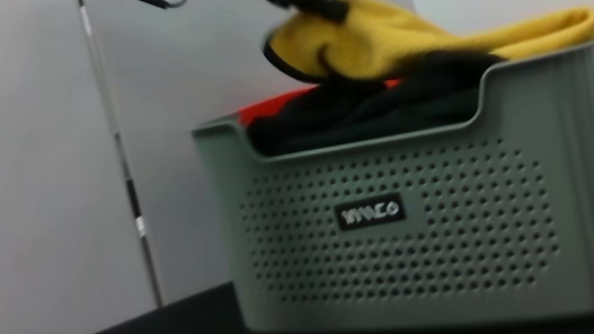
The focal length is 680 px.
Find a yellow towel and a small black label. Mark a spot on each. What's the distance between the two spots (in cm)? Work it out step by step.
Yellow towel: pixel (381, 40), depth: about 54.6 cm
Small black label: pixel (383, 209), depth: about 51.5 cm
Difference in the image plane: about 12.9 cm
Depth difference = 54.6 - 51.5 = 3.1 cm
Straight-line distance = sqrt(difference in the image plane^2 + depth difference^2) = sqrt(12.9^2 + 3.1^2) = 13.3 cm
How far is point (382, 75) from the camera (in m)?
0.549
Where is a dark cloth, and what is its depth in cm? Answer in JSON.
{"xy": [343, 112], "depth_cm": 54.9}
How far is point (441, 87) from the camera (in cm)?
52.2
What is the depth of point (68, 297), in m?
0.696
